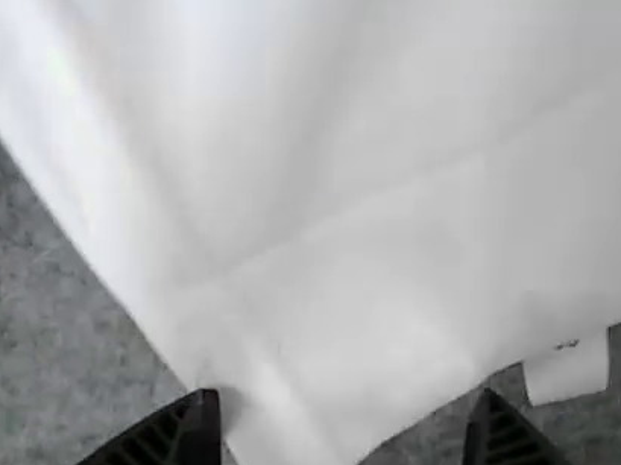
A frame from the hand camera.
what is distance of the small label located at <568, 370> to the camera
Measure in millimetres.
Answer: Looks like 131 millimetres.
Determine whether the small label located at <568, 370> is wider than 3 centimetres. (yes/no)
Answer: No.
